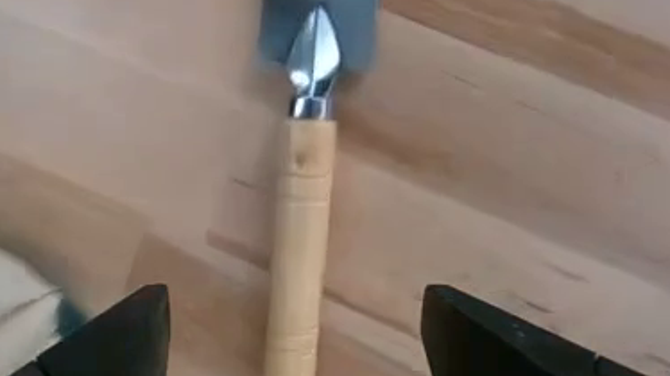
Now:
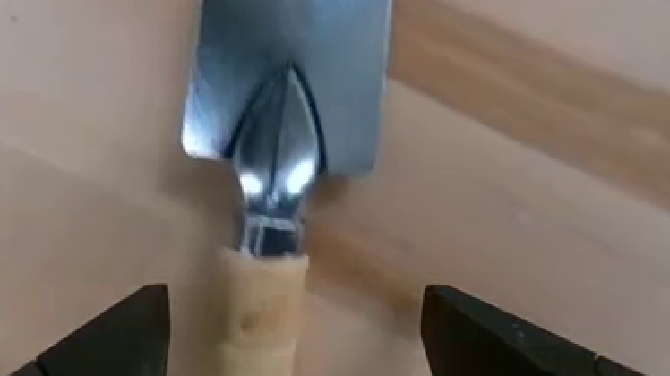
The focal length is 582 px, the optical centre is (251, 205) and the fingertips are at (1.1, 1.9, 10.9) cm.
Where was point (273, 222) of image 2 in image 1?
[311, 98]
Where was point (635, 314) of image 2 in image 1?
[562, 156]
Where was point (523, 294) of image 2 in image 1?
[487, 147]
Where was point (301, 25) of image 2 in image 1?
out of view
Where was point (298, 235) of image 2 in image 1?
[328, 105]
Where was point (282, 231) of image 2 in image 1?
[316, 102]
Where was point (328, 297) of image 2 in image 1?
[358, 156]
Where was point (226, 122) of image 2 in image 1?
[282, 40]
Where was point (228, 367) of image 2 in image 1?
[288, 191]
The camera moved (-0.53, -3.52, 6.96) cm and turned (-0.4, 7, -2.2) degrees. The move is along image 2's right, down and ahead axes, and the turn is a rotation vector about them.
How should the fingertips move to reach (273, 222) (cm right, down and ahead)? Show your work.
Same point in image 1: (311, 98)
Lens distortion: small
Corrected for the turn = (311, 98) rotated by (0.4, -7, 2.2) degrees = (244, 95)
Shift in y = 95 - 222 = -127 px
Pixels from centre = 95 - 205 = -110 px
Depth = (focal length * move down - pixels from centre * move ahead) / shift = (582 * (-3.52) - (-110) * 6.96) / (-127) = (-2048.64 - (-765.6)) / (-127) = -1283.04 / (-127) = 10.1 cm
Right of the camera = (x - centre x) * depth / focal length = (273 - 251) * 10.1 / 582 = 0.4 cm
Down from the camera = (y - centre y) * depth / focal length = (222 - 205) * 10.1 / 582 = 0.3 cm
Offset = (right, down, depth) - fingertips = (0.4, 0.3, 10.1) - (1.1, 1.9, 10.9) = (-0.7, -1.6, -0.8) cm
Between the fingers? maybe
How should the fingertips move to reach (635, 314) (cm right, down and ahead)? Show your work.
Same point in image 1: (562, 156)
Lens distortion: small
Corrected for the turn = (562, 156) rotated by (0.4, -7, 2.2) degrees = (478, 165)
Shift in x = 478 - 635 = -157 px
Pixels from centre = 478 - 251 = 227 px
Depth = (focal length * move right - pixels from centre * move ahead) / shift = (582 * (-0.53) - 227 * 6.96) / (-157) = (-308.46 - 1579.92) / (-157) = -1888.38 / (-157) = 12.0 cm
Right of the camera = (x - centre x) * depth / focal length = (635 - 251) * 12.0 / 582 = 7.9 cm
Down from the camera = (y - centre y) * depth / focal length = (314 - 205) * 12.0 / 582 = 2.2 cm
Offset = (right, down, depth) - fingertips = (7.9, 2.2, 12.0) - (1.1, 1.9, 10.9) = (6.8, 0.3, 1.1) cm
Between the fingers? no
